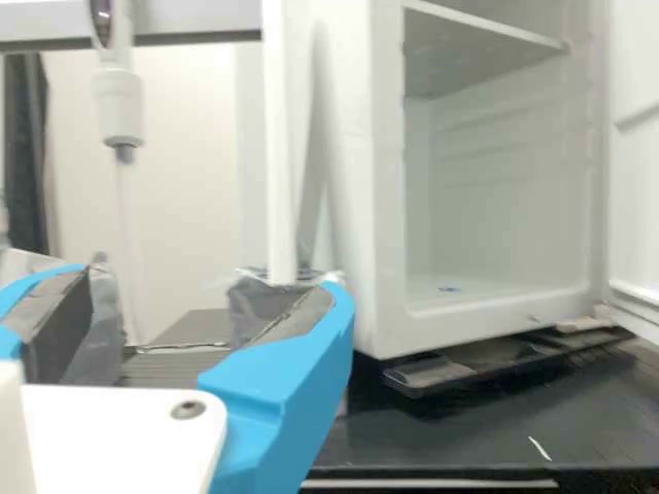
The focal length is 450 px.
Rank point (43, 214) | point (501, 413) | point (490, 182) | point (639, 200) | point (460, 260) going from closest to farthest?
point (501, 413)
point (639, 200)
point (490, 182)
point (460, 260)
point (43, 214)

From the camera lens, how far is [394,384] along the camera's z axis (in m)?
0.36

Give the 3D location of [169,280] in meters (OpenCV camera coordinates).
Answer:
(-0.454, 0.094, 1.245)

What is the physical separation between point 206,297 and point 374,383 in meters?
0.90

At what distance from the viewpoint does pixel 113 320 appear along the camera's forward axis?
452mm

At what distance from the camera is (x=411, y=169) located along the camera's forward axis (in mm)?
735

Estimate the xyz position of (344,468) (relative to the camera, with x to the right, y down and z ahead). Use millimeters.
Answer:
(7, 144, 293)

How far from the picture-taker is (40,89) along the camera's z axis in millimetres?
1207

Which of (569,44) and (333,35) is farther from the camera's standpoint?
(569,44)

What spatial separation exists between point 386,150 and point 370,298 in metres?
0.12

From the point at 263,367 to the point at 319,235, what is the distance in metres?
0.37

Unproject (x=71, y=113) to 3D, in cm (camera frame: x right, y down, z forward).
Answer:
(-70.8, -36.0, 122.8)

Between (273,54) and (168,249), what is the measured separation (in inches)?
39.26

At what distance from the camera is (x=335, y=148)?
40.4 cm

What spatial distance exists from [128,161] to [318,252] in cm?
18.8

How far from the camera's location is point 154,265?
124.4cm

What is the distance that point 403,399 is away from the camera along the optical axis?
39.2cm

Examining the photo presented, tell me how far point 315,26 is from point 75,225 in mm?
1093

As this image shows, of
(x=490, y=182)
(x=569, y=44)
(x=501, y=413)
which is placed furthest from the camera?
(x=490, y=182)

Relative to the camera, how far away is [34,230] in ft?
3.91

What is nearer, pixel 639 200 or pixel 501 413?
pixel 501 413

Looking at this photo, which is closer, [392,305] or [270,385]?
[270,385]

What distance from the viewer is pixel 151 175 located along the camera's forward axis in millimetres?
1225
